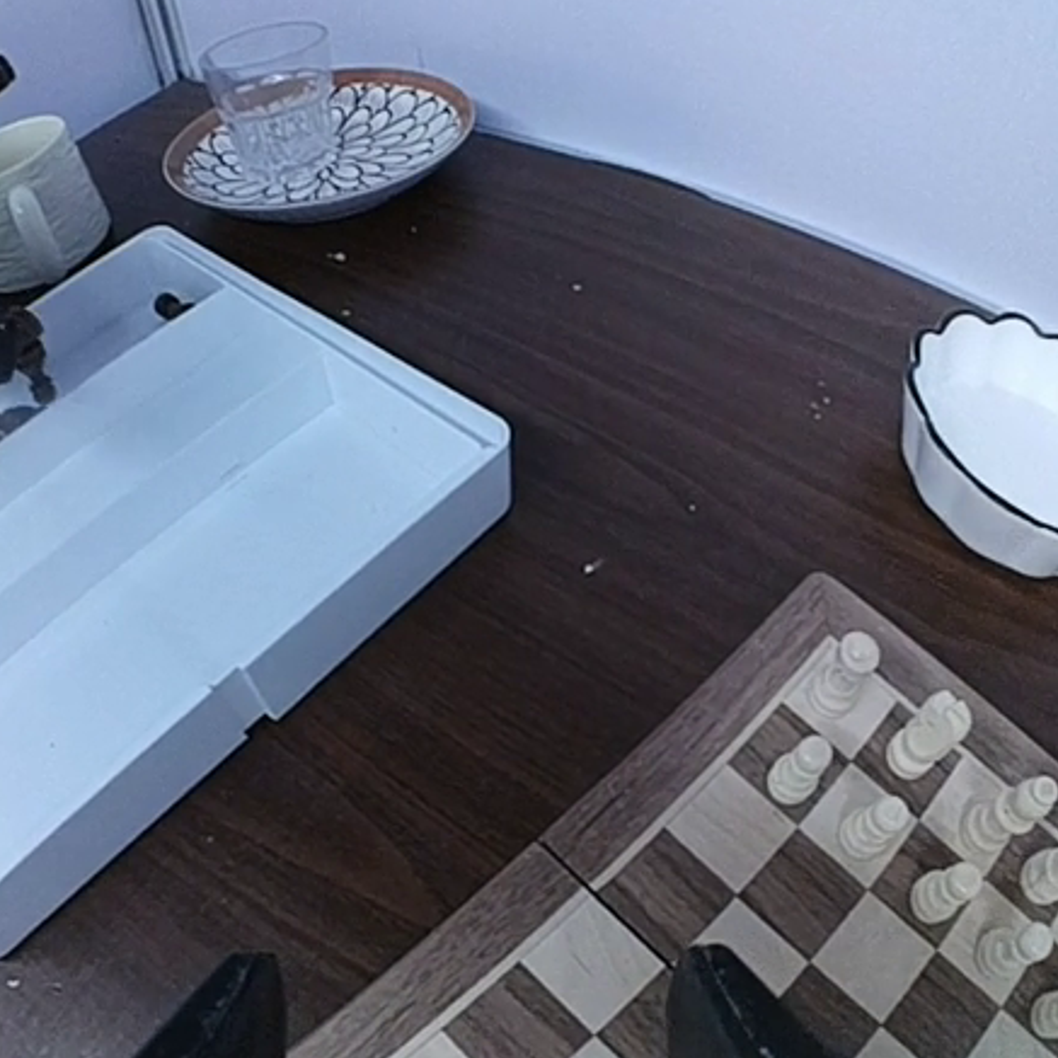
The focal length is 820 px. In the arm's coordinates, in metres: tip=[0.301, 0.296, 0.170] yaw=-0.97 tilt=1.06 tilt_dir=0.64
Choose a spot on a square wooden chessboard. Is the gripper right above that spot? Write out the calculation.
Square wooden chessboard: at (514, 1032)
Going straight down, the gripper lands at: (511, 1044)
Offset right in the picture ≈ 0.001 m
Offset up in the picture ≈ 0.004 m
Picture right, in the arm's axes = (cos(yaw), sin(yaw)) = (cos(-0.97), sin(-0.97)) = (0.565, -0.825)
Picture up, in the arm's axes = (-sin(yaw), cos(yaw)) = (0.825, 0.565)
Move = offset right * picture right + offset up * picture up = 0.001 * (0.565, -0.825) + 0.004 * (0.825, 0.565) = (0.004, 0.001) m
Goal = tip + move = (0.301, 0.296) + (0.004, 0.001) = (0.305, 0.297) m
Length of the move = sqrt(0.004^2 + 0.001^2) = 0.004 m
Lined up (within 0.02 m)? 0.004 < 0.02, so yes
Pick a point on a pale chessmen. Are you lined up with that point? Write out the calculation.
Pale chessmen: at (940, 725)
Going straight down, the gripper lands at: (511, 1044)
Offset right in the picture ≈ 0.129 m
Offset up in the picture ≈ 0.074 m
Picture right, in the arm's axes = (cos(yaw), sin(yaw)) = (cos(-0.97), sin(-0.97)) = (0.565, -0.825)
Picture up, in the arm's axes = (-sin(yaw), cos(yaw)) = (0.825, 0.565)
Move = offset right * picture right + offset up * picture up = 0.129 * (0.565, -0.825) + 0.074 * (0.825, 0.565) = (0.134, -0.065) m
Goal = tip + move = (0.301, 0.296) + (0.134, -0.065) = (0.435, 0.231) m
Length of the move = sqrt(0.134^2 + (-0.065)^2) = 0.149 m
Lined up (within 0.02 m)? 0.149 >= 0.02, so no
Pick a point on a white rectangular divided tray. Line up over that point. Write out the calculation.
White rectangular divided tray: at (240, 483)
Going straight down, the gripper lands at: (511, 1044)
Offset right in the picture ≈ -0.110 m
Offset up in the picture ≈ 0.225 m
Picture right, in the arm's axes = (cos(yaw), sin(yaw)) = (cos(-0.97), sin(-0.97)) = (0.565, -0.825)
Picture up, in the arm's axes = (-sin(yaw), cos(yaw)) = (0.825, 0.565)
Move = offset right * picture right + offset up * picture up = -0.110 * (0.565, -0.825) + 0.225 * (0.825, 0.565) = (0.123, 0.218) m
Goal = tip + move = (0.301, 0.296) + (0.123, 0.218) = (0.424, 0.514) m
Length of the move = sqrt(0.123^2 + 0.218^2) = 0.250 m
Already lined up (within 0.02 m)? 0.250 >= 0.02, so no
